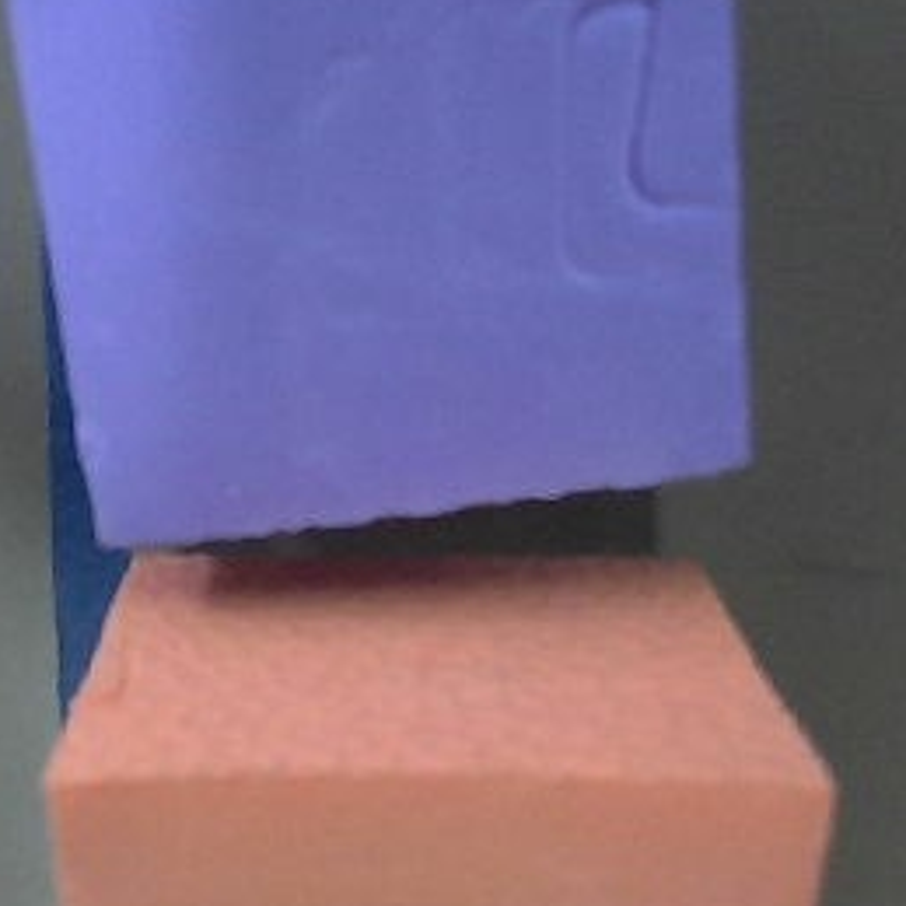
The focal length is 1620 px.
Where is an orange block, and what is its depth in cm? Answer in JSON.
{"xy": [449, 872], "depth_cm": 11.8}
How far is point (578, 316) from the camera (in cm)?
13.0
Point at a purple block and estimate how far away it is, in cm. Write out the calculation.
Position in the image: (372, 145)
Endpoints: (38, 180), (735, 93)
Size in pixels = √((735 − 38)² + (180 − 93)²) = 702 px
Real size ≈ 5.5 cm
Depth = focal length × real size / size in pixels = 1620 × 5.5 / 702 = 12.7 cm
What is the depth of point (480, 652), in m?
0.14
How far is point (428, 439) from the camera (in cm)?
13.3
